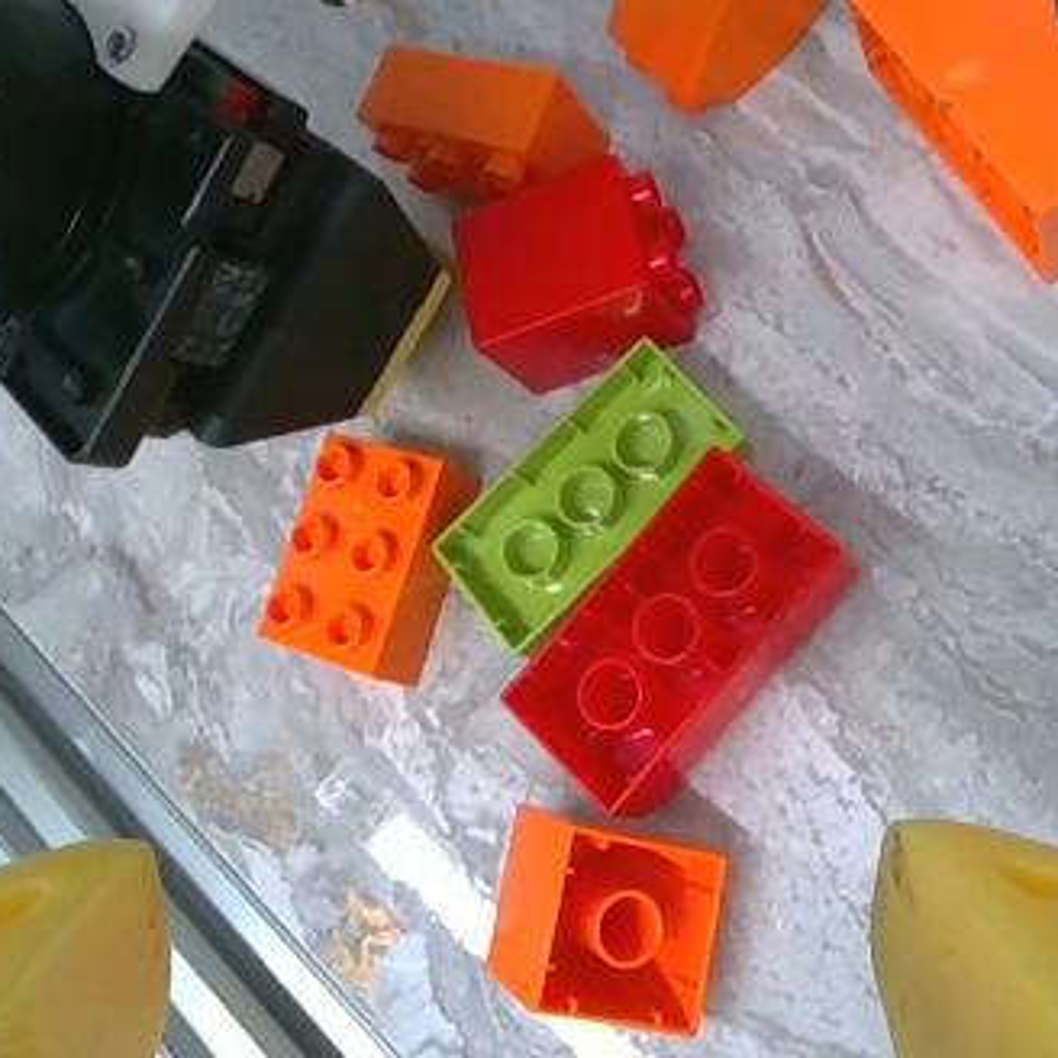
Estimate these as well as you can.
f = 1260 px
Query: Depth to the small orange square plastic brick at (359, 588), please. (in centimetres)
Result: 26.6
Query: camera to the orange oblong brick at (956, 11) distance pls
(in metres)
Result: 0.231
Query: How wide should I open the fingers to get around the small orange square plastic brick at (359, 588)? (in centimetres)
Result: 3.6
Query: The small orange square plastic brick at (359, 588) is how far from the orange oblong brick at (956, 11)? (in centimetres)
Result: 16.3
